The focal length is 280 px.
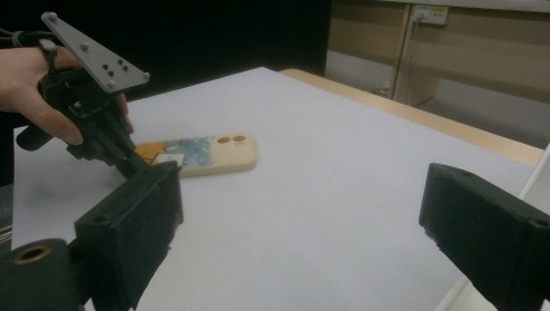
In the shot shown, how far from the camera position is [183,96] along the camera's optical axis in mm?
555

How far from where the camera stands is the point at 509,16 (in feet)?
4.05

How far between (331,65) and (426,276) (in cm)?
280.1

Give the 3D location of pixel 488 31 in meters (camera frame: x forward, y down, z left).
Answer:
(1.307, -0.581, -0.997)

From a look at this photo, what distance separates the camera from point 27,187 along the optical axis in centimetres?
33.3

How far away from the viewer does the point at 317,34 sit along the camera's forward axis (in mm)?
1455

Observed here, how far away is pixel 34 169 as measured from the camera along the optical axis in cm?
36.4

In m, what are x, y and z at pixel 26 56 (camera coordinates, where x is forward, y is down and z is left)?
(0.251, -0.089, 0.223)

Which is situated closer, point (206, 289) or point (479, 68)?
point (206, 289)

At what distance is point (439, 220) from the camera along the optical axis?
0.287 feet

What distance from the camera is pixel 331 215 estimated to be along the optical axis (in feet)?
0.93

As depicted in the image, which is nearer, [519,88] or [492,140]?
[492,140]

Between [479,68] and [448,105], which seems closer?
[479,68]

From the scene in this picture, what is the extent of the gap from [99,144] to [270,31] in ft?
3.81

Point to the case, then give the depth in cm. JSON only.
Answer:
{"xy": [210, 152], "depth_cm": 36.6}

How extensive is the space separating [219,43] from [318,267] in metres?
1.08

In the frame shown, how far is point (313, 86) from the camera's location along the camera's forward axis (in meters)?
0.58

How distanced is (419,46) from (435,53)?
9.6cm
